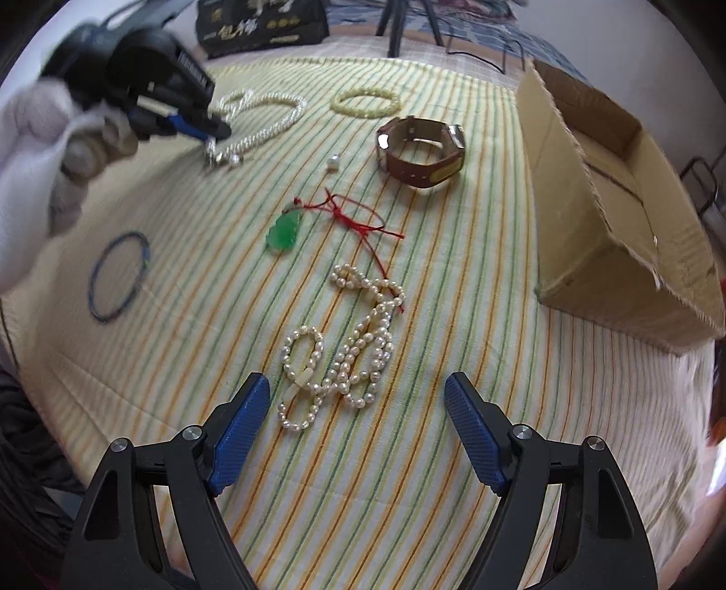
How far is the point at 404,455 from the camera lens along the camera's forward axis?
0.10 meters

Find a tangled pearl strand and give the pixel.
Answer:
(344, 358)

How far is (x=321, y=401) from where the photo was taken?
0.11 m

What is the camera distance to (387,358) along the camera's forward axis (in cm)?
12.1

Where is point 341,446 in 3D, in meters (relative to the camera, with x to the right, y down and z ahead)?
(-0.007, 0.061, 0.107)

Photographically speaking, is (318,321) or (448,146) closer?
(318,321)

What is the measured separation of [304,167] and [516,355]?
0.543ft

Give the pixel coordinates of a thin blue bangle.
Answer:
[118,276]

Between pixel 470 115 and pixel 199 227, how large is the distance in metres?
0.23

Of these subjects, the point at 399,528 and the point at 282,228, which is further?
the point at 282,228

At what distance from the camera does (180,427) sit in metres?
0.11

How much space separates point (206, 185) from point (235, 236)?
61 millimetres

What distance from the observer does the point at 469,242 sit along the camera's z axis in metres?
0.14

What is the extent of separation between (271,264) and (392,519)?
136 millimetres

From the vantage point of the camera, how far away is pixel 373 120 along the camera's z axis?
186 mm

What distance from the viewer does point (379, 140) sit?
0.495 feet

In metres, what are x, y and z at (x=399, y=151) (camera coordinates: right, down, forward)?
(0.028, -0.102, 0.169)

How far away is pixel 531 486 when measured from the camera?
49mm

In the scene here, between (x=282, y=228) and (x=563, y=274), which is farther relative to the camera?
(x=282, y=228)
